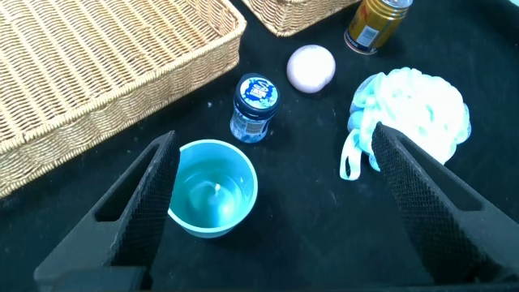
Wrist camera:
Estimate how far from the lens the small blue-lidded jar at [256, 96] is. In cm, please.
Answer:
27.5 centimeters
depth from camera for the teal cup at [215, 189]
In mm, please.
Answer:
299 millimeters
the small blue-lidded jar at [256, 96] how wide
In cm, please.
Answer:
4.4 centimeters
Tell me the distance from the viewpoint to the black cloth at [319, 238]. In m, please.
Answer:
0.301 meters
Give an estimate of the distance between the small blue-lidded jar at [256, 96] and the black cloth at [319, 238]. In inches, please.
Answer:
6.9 inches
